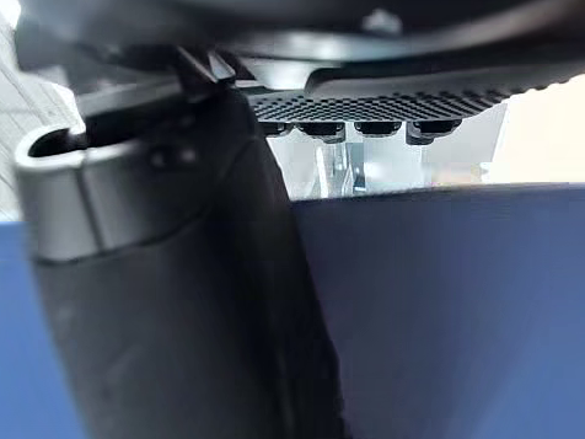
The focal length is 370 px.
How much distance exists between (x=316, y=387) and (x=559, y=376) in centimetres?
5.4

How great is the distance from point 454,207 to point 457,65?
1.07 inches

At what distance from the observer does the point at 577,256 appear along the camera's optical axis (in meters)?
0.07

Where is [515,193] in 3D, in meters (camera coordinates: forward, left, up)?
(0.067, -0.042, 0.005)

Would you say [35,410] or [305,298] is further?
[35,410]

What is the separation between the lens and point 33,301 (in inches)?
4.31

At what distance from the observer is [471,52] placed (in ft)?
0.19

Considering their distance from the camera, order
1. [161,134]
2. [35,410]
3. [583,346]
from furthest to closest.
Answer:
[35,410]
[583,346]
[161,134]

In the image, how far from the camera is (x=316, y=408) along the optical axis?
7.3 cm

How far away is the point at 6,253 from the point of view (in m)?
0.11

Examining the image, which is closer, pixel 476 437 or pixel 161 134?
pixel 161 134

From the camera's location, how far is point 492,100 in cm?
7.8

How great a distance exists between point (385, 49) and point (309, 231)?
4.7 centimetres

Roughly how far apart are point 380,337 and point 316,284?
2.1 cm

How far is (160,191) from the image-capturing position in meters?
0.05

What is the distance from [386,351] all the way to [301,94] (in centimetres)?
6.0

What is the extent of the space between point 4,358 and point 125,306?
0.08 m

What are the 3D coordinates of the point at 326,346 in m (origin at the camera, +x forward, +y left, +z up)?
(0.086, -0.008, -0.029)

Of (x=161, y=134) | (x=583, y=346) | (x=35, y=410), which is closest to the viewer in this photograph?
(x=161, y=134)

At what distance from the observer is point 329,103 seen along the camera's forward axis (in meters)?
0.09

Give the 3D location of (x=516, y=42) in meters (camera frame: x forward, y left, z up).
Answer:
(0.056, -0.036, 0.028)

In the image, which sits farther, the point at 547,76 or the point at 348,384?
the point at 348,384

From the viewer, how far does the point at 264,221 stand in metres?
0.07
